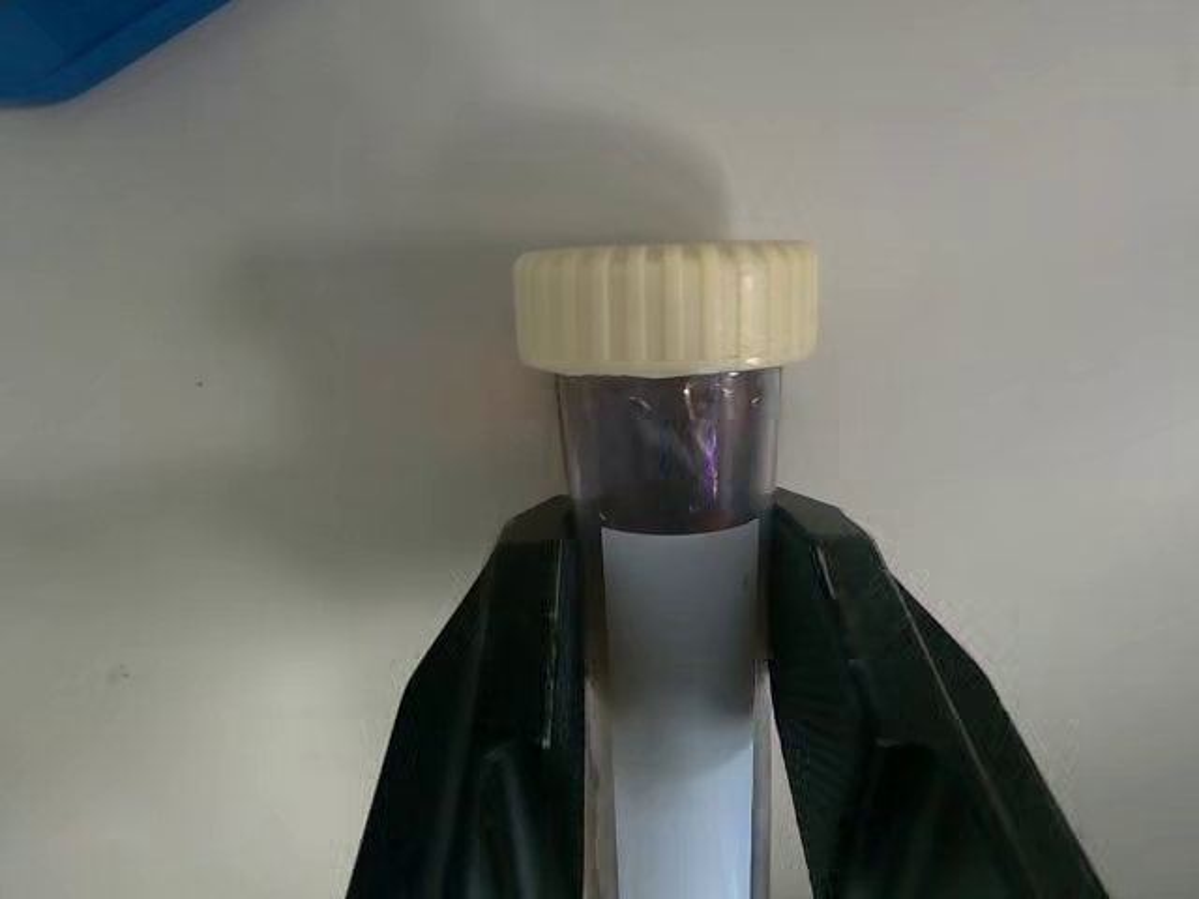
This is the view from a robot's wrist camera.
**how big is the cream cap @ column 647, row 309 lengthwise
In cm, please.**
3.2 centimetres

**Looking at the cream cap @ column 647, row 309, how wide is it, in cm?**
1.3 centimetres

